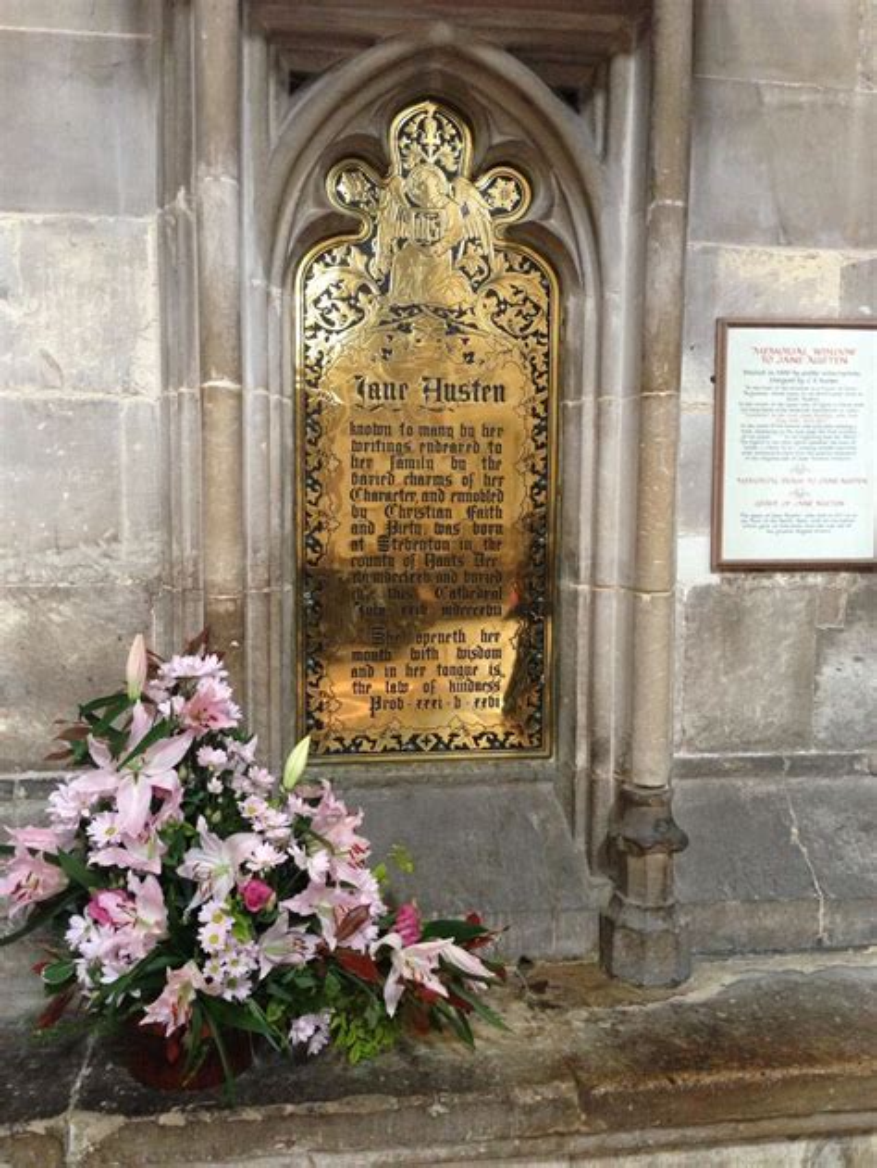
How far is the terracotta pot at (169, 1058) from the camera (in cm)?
213.1
